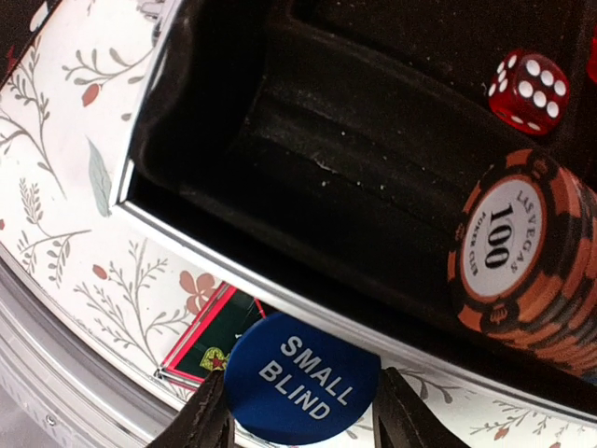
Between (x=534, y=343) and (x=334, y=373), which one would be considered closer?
(x=534, y=343)

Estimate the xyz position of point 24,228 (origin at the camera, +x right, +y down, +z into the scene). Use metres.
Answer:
(-0.138, 0.003, 0.118)

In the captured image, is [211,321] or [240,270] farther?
[211,321]

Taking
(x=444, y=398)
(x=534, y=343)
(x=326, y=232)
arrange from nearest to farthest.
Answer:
(x=534, y=343), (x=326, y=232), (x=444, y=398)

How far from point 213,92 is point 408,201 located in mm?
54

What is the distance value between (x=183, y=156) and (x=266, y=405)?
0.238ft

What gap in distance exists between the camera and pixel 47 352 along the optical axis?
0.452 ft

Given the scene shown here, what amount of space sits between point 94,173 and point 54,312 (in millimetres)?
97

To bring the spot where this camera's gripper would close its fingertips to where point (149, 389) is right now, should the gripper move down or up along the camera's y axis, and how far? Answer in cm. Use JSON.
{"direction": "down", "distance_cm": 3.8}

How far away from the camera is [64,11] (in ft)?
0.293

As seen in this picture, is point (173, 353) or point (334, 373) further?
point (173, 353)

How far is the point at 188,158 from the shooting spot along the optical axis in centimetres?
6.6

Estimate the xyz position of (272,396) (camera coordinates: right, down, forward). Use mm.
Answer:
(-8, 51, 84)

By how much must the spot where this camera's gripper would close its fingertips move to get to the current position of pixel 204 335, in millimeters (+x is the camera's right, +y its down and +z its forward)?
(-34, -14, 8)

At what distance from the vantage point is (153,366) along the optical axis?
0.117 meters

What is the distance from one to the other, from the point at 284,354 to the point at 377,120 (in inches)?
2.62

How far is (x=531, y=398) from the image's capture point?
56mm

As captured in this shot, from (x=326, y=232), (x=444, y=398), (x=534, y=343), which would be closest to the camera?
(x=534, y=343)

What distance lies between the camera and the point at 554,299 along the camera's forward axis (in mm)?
40

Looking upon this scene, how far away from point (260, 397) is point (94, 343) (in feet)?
0.363

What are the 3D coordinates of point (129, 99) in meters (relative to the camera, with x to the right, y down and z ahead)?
(-0.058, -0.042, 0.092)

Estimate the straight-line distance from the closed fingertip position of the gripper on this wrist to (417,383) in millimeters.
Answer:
40

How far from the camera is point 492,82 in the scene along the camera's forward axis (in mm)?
65

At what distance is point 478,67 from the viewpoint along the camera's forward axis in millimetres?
67

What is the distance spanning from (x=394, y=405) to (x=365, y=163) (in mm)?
66

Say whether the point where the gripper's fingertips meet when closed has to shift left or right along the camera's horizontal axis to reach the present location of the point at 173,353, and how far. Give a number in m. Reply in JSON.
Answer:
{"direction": "left", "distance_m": 0.050}

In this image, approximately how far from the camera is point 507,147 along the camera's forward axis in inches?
2.38
